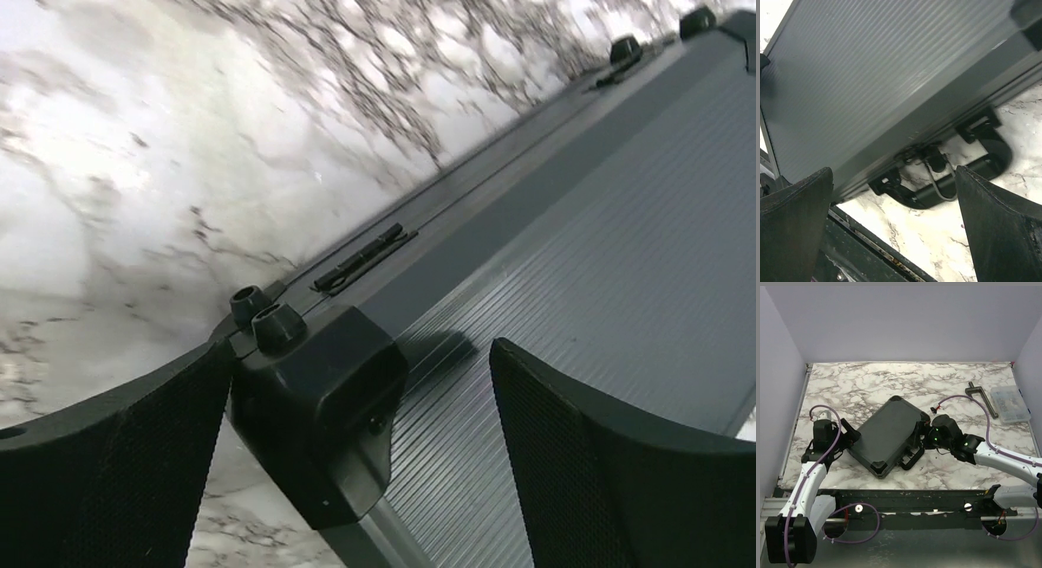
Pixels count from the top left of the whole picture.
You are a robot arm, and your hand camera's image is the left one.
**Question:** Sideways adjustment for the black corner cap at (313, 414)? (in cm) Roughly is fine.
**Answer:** left by 1

